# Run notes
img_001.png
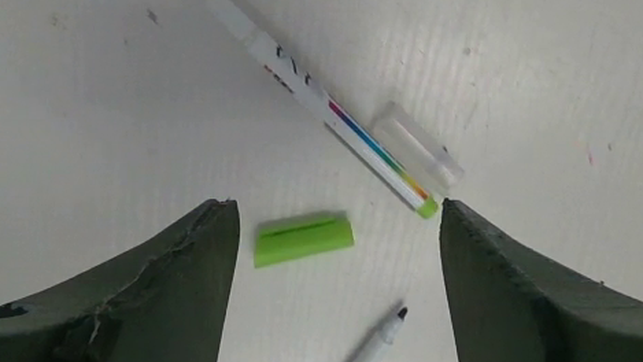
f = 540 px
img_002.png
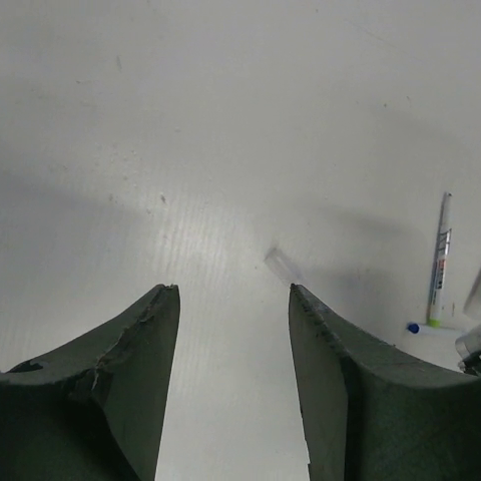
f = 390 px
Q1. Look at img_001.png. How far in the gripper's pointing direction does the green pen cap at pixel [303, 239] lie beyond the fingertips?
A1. Around 2.9 cm.

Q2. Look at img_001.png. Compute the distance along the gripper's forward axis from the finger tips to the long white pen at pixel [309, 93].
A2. Around 6.5 cm.

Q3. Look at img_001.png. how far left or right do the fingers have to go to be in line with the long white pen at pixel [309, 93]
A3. Left by 1.1 cm.

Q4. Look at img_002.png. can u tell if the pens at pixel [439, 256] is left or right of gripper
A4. Right.

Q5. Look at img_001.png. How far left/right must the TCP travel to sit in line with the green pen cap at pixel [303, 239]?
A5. Left by 1.4 cm.

